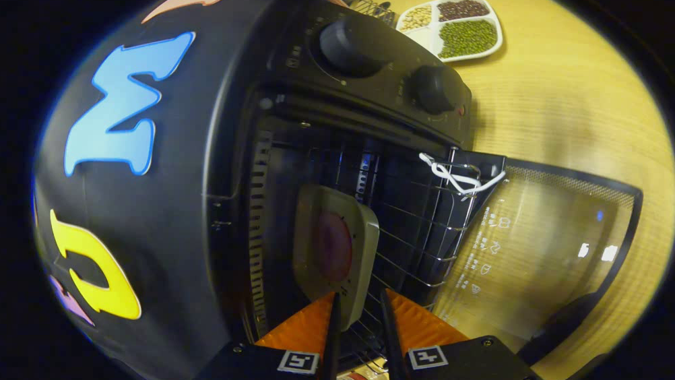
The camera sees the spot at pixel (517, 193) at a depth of 129 millimeters.
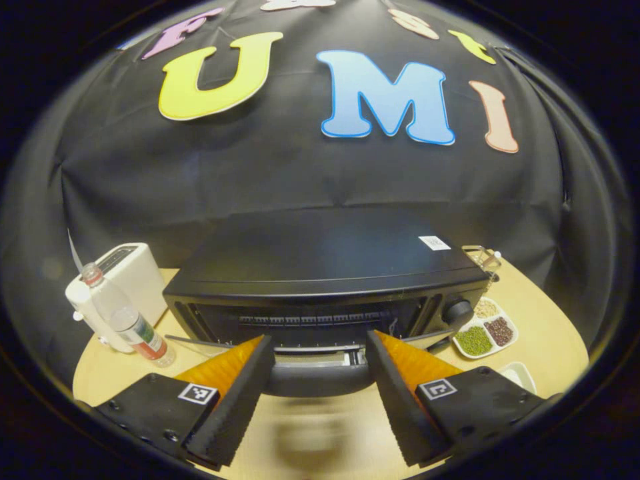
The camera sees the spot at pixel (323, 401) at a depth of 208 millimeters.
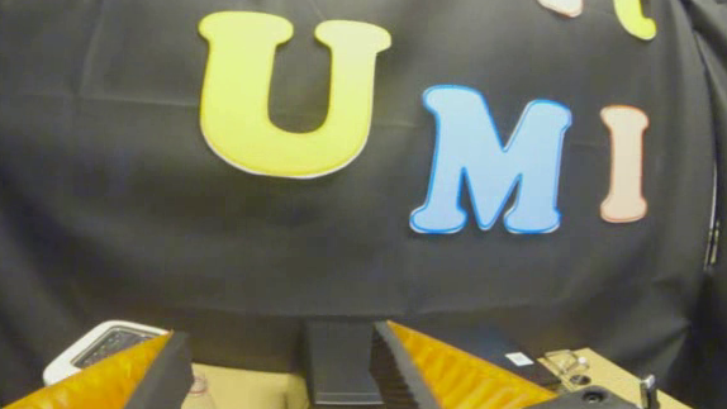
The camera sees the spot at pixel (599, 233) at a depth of 861 millimeters.
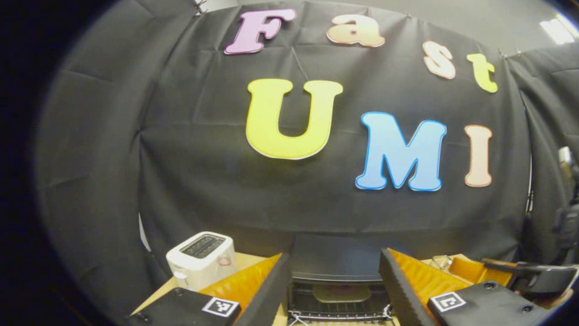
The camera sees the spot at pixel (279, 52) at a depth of 700 millimeters.
